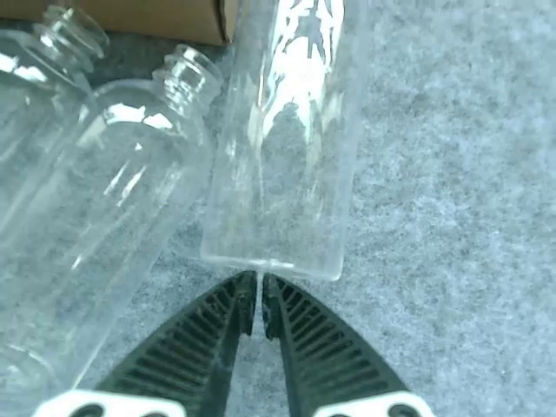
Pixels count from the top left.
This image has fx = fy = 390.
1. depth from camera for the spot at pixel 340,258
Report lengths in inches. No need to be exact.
~5in.
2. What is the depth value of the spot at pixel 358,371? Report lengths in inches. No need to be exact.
~3in.
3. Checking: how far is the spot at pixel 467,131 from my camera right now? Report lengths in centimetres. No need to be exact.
~15cm.
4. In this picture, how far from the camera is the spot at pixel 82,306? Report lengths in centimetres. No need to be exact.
~13cm.
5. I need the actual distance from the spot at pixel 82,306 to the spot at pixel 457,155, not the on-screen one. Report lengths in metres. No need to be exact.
~0.14m.
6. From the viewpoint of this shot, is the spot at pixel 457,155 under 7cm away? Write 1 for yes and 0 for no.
0
